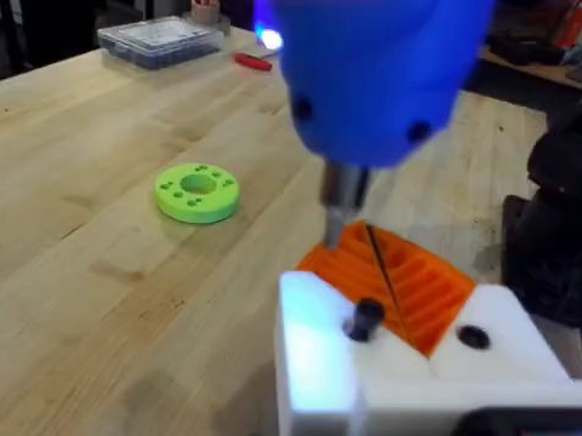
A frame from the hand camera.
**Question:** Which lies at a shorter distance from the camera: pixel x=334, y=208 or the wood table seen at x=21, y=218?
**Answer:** pixel x=334, y=208

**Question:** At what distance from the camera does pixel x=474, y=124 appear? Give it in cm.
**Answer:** about 77.7 centimeters

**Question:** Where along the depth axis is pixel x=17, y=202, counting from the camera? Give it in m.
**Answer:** about 0.416 meters

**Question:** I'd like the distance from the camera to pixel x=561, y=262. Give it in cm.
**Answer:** about 44.0 centimeters

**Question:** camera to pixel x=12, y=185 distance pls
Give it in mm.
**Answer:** about 435 millimeters

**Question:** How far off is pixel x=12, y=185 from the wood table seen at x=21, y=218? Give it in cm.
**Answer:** about 5.9 centimeters

